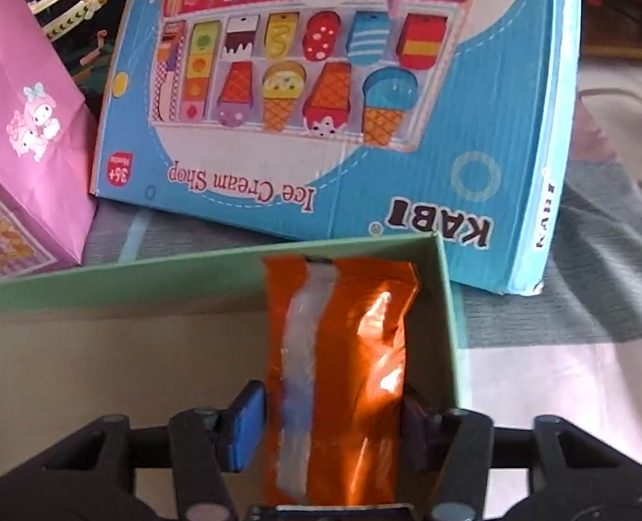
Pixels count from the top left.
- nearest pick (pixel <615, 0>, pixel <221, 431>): pixel <221, 431>
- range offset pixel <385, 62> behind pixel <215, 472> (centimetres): 14.2
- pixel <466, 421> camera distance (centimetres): 8.4
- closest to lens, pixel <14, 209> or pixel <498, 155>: pixel <498, 155>
